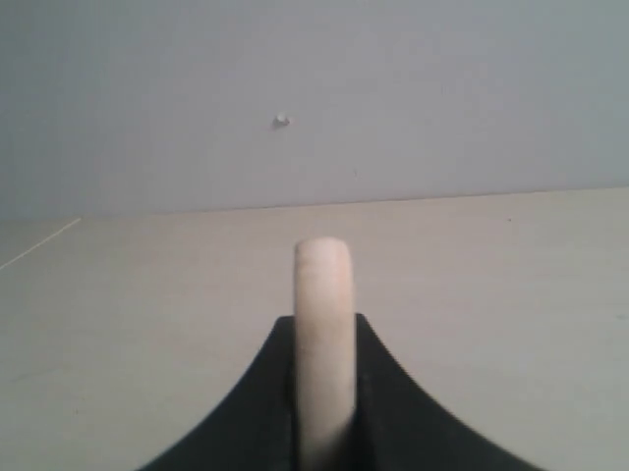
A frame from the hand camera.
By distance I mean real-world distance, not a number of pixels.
Between the spot at pixel [56, 325] and the spot at pixel [466, 322], the distance is 475 mm.
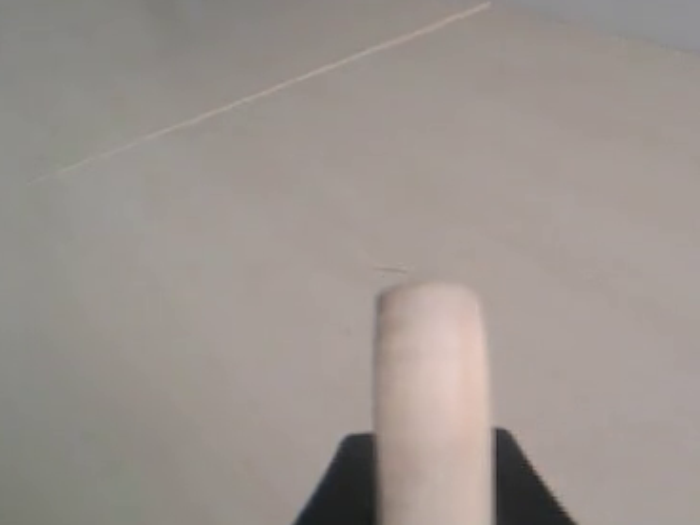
Between the spot at pixel [225, 109] and the spot at pixel [689, 506], the distance is 613 mm.
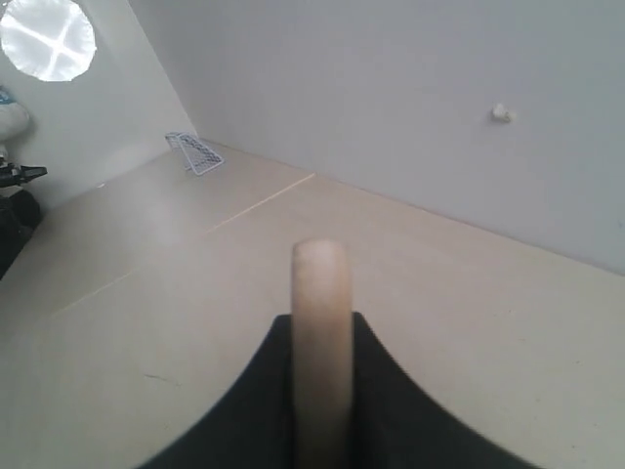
Between the spot at pixel [354, 125] and the spot at pixel [286, 369], the distance is 576 mm.
